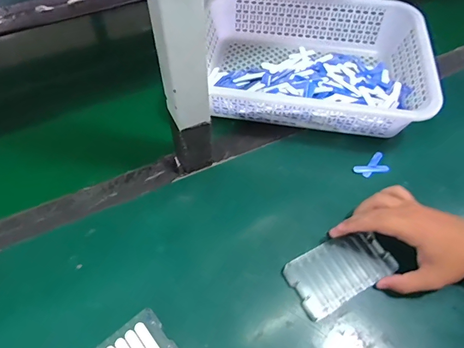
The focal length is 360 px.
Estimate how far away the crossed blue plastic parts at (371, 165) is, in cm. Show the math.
Endpoints: (352, 170), (383, 155)
Actual size ≈ 4.9 cm
Size in the image = √((383 − 352)² + (170 − 155)²) = 34 px
Depth = focal length × actual size ÷ size in the image = 360 × 4.9 ÷ 34 = 51.9 cm
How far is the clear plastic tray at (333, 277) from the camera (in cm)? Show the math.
Endpoints: (301, 305), (388, 252)
Actual size ≈ 12.2 cm
Size in the image = √((388 − 301)² + (305 − 252)²) = 102 px
Depth = focal length × actual size ÷ size in the image = 360 × 12.2 ÷ 102 = 43.1 cm
